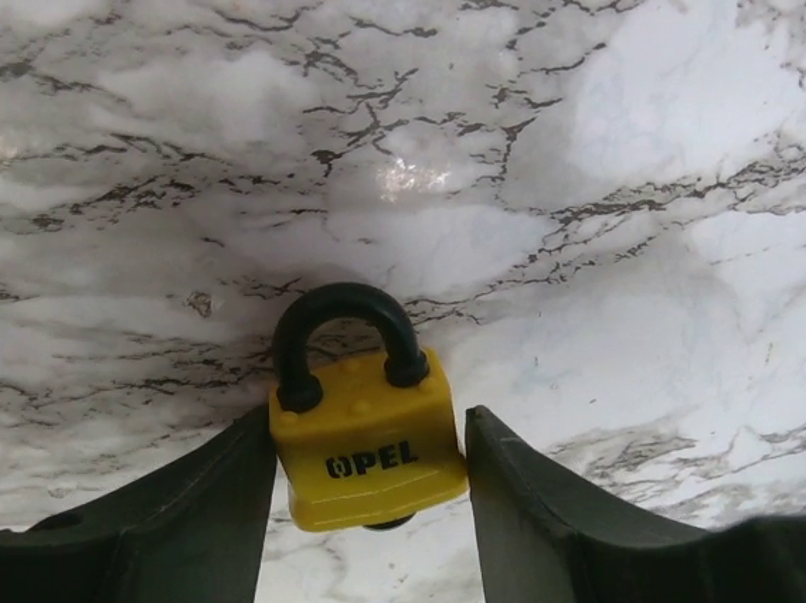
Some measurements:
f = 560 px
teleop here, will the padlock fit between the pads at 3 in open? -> Yes
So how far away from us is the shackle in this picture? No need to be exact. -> About 5 in
